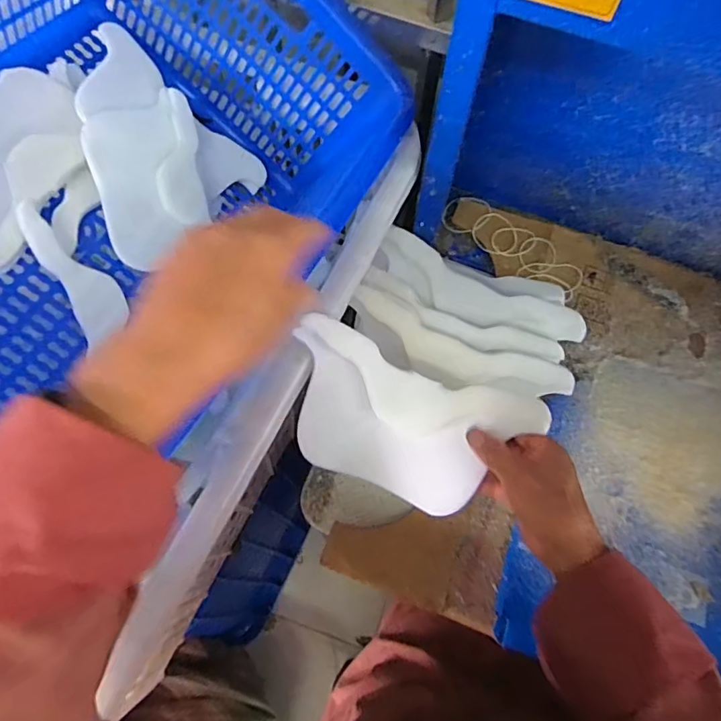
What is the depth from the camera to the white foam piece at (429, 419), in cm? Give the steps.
Opposite edges: (293, 333), (546, 432)
Actual span across the view ≈ 24.9 cm
Span in pixels = √((546 − 293)² + (432 − 333)²) = 272 px
Focal length ≈ 520 px
Distance = focal length × actual span ÷ span in pixels = 520 × 24.9 ÷ 272 = 47.6 cm
